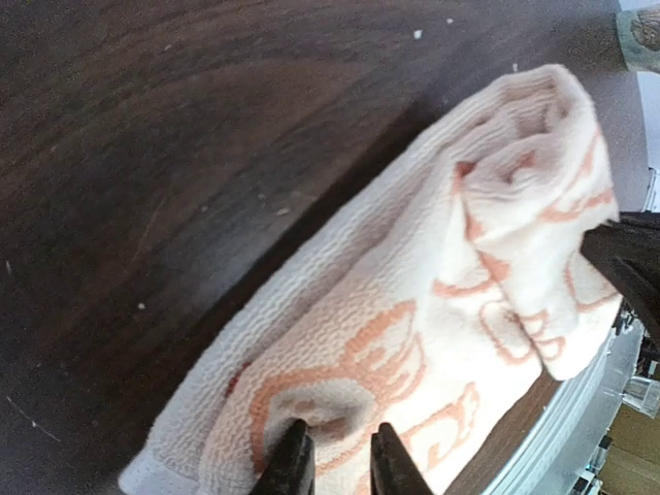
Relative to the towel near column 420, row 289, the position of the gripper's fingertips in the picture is lower.
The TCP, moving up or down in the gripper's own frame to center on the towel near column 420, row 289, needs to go 4 cm up.
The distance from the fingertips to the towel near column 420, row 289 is 5 cm.
